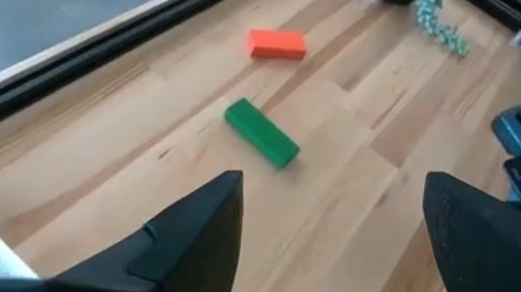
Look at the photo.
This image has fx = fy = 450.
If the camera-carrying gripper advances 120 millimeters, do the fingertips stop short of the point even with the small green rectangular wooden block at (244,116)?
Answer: Yes.
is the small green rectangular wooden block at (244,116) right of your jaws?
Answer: No.
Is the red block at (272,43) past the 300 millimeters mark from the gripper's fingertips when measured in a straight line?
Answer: Yes.
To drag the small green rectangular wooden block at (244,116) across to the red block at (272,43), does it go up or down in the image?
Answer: up
